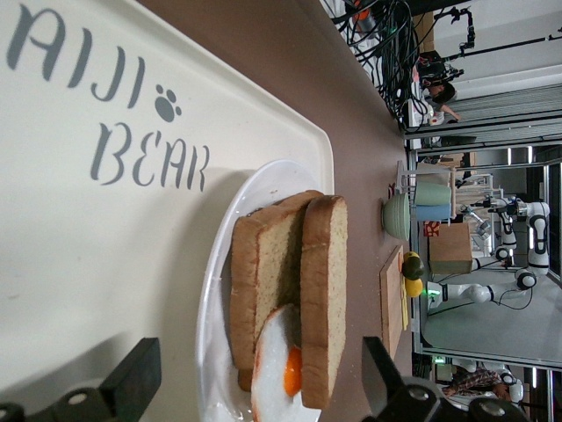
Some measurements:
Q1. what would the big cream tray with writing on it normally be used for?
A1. carrying or serving food and dishes

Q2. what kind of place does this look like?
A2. it looks like a robotics lab or workshop, with robot arms and lots of cables in the background.

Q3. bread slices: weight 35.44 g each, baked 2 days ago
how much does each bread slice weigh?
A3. each bread slice weighs 35.44 g.

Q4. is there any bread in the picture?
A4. yes, there are slices of bread on the plate.

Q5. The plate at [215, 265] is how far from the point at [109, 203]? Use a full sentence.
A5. A string stretched from the point at [109, 203] to the plate at [215, 265] would measure 6.3 cm.

